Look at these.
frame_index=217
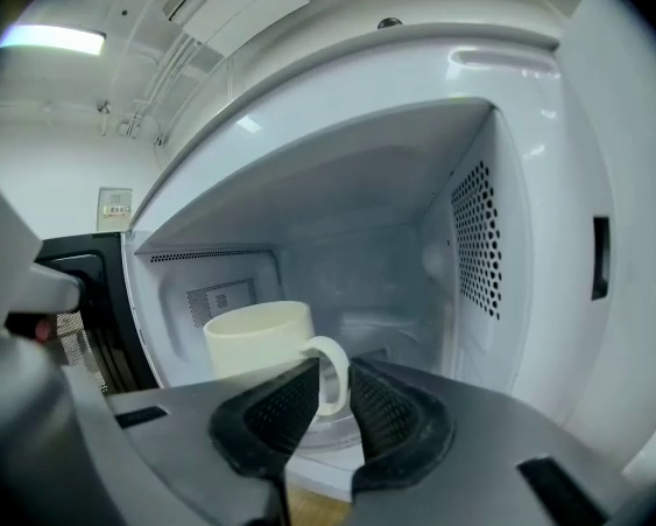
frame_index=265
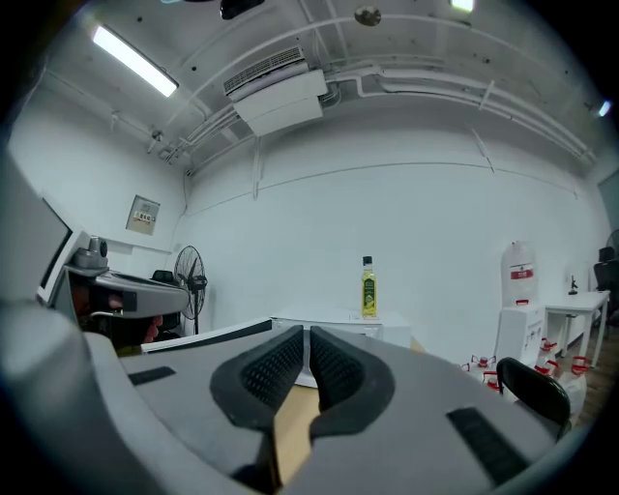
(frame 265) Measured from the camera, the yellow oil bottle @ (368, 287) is 47.1 centimetres away.
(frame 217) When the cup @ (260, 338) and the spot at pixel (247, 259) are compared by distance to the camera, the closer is the cup @ (260, 338).
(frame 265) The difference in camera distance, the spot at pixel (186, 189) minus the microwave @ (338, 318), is 158.2 centimetres.
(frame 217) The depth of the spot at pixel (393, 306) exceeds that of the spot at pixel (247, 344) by 20.6 centimetres.
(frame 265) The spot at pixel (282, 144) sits 157.9 centimetres from the camera.
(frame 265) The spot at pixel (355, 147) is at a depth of 125.4 centimetres.
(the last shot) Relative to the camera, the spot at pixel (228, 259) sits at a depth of 146.2 centimetres.
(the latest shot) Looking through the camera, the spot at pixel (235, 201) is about 159.8 centimetres away.
